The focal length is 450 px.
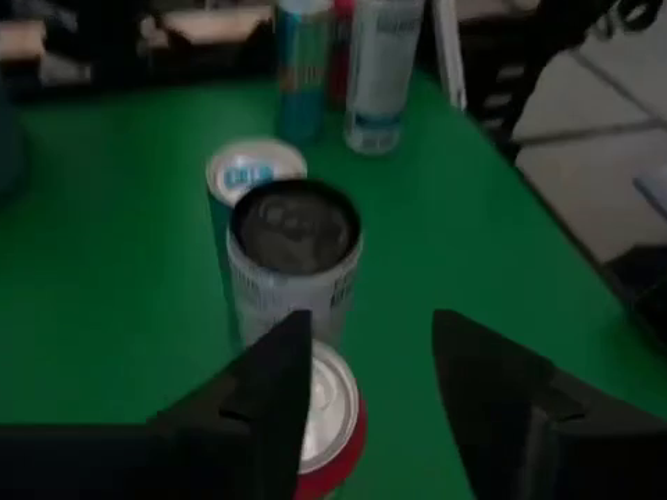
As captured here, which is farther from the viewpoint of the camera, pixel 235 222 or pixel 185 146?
pixel 185 146

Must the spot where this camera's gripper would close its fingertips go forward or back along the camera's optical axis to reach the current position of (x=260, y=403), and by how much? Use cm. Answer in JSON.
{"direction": "back", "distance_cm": 4.7}

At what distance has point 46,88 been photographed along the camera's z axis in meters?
0.477

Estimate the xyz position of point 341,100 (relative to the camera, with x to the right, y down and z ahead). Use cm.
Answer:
(0.8, -15.5, 47.0)

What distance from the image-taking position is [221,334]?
320 millimetres

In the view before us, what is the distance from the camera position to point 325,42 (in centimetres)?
39.3

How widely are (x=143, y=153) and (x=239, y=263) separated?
314 millimetres

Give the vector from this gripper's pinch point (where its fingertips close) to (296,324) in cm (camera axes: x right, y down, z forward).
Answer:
(-1.6, -0.4, -1.4)

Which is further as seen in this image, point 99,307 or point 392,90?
point 392,90

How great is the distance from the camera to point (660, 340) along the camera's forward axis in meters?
0.331

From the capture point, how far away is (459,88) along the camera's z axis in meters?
0.542

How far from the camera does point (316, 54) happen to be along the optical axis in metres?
0.394

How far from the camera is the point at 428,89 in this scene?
0.555 meters

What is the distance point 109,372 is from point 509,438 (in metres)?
0.290

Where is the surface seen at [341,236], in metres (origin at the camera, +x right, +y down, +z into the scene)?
(0.003, -0.005, 0.186)

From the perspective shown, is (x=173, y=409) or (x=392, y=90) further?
(x=392, y=90)

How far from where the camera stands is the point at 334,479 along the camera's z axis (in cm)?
16.2

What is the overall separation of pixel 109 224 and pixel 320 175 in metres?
0.194

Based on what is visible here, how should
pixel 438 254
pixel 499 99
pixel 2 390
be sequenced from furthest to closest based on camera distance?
pixel 499 99, pixel 438 254, pixel 2 390

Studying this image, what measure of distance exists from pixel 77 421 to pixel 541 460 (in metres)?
0.293

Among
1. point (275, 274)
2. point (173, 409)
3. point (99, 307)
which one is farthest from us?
point (99, 307)

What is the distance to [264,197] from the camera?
0.194 metres

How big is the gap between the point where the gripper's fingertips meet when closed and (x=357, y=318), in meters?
0.229

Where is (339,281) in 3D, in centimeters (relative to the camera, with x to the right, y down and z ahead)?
(0.2, 1.3, 18.4)

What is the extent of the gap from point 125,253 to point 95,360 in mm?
94

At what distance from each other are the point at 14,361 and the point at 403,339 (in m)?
0.266

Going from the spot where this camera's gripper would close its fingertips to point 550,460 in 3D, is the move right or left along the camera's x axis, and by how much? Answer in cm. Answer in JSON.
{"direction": "right", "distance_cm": 2.0}
